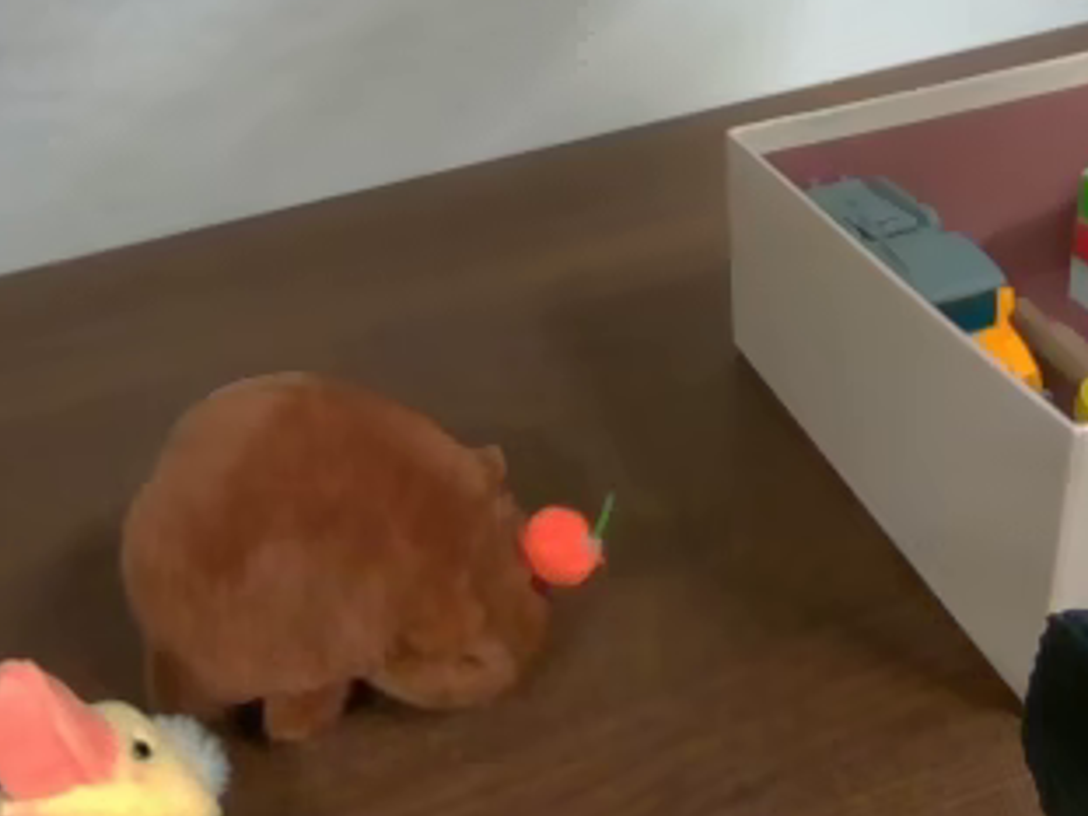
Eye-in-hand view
[INFO] width (the brown plush): 10 cm
[INFO] distance from camera to the brown plush: 28 cm
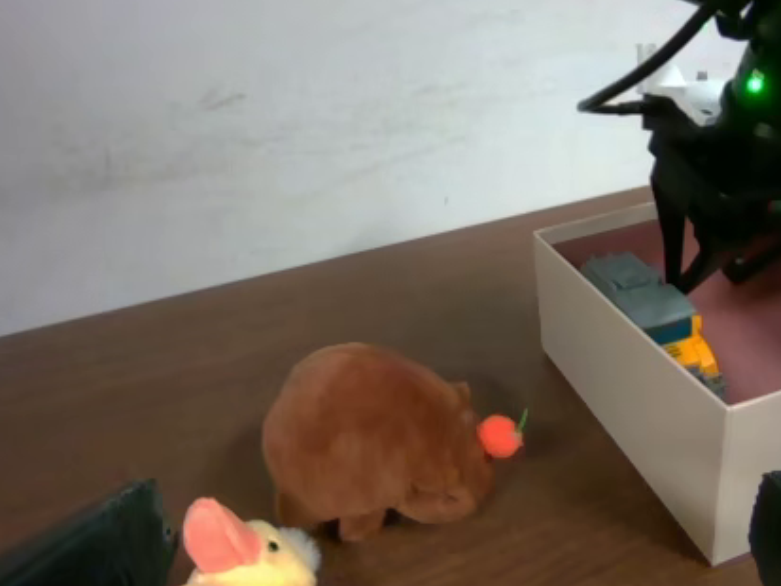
[INFO] distance from camera to the brown plush: 28 cm
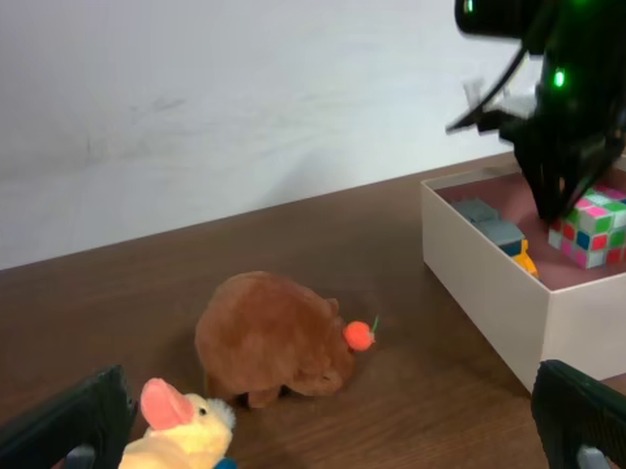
[INFO] distance from camera to the cube at (597, 235): 38 cm
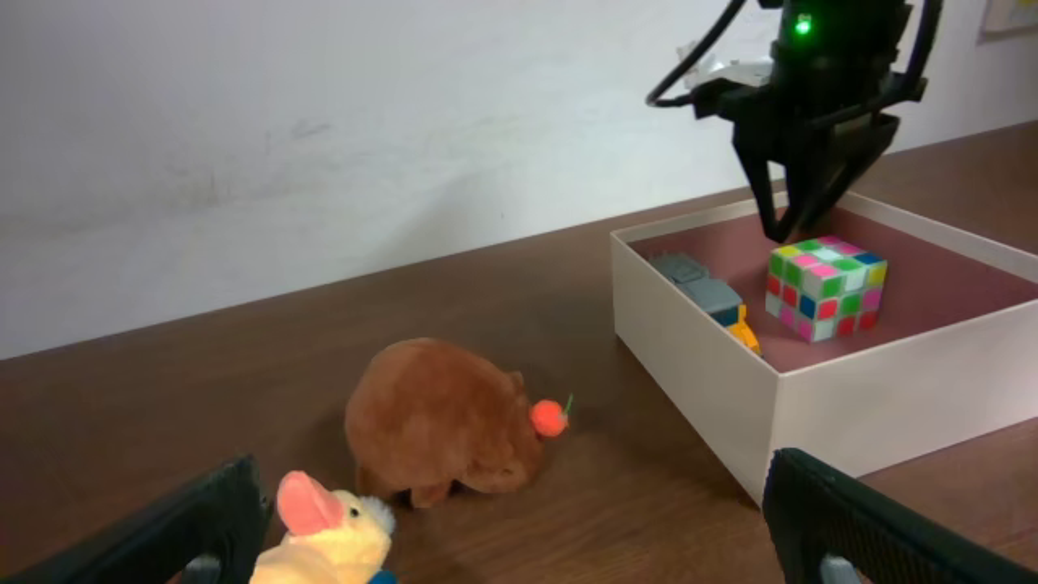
[INFO] distance from camera to the cube at (827, 276): 38 cm
